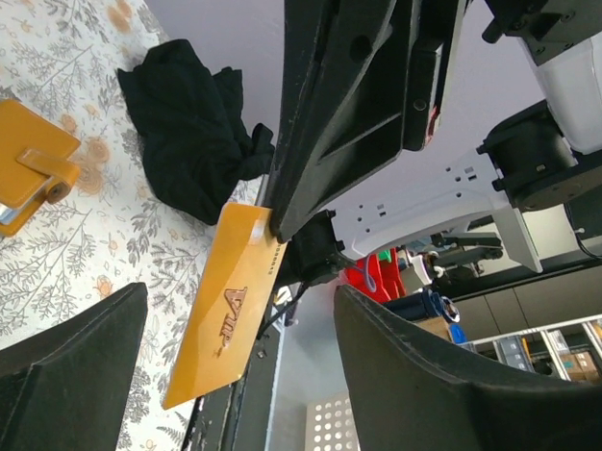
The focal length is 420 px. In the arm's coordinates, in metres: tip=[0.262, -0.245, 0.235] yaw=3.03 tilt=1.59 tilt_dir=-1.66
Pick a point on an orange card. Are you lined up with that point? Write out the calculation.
Orange card: pixel (229, 306)
Going straight down, the gripper lands at: (201, 304)
Error right in the picture ≈ 0.013 m
Error up in the picture ≈ 0.006 m
Picture right, in the arm's axes = (cos(yaw), sin(yaw)) = (cos(3.03), sin(3.03)) = (-0.994, 0.111)
Picture up, in the arm's axes = (-sin(yaw), cos(yaw)) = (-0.111, -0.994)
Move = error right × picture right + error up × picture up = 0.013 × (-0.994, 0.111) + 0.006 × (-0.111, -0.994) = (-0.014, -0.005) m
New position = tip + move = (0.262, -0.245) + (-0.014, -0.005) = (0.248, -0.250) m
Distance to move = √((-0.014)² + (-0.005)²) = 0.015 m
Lined up (within 0.02 m)? 0.015 < 0.02, so yes
